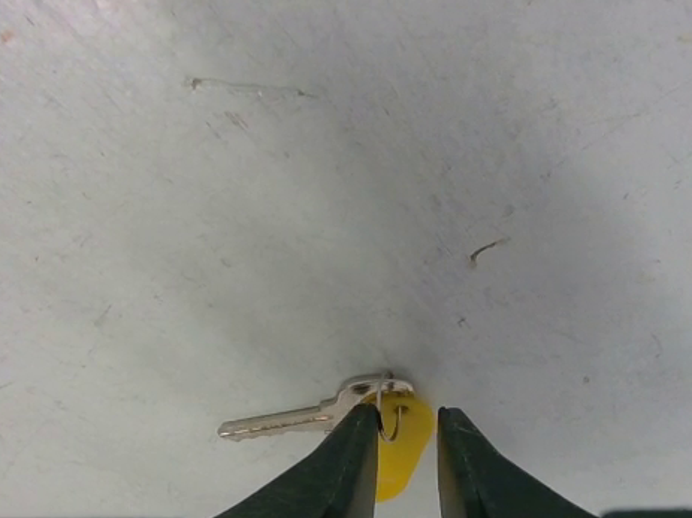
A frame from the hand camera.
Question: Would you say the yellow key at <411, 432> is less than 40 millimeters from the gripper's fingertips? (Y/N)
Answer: Y

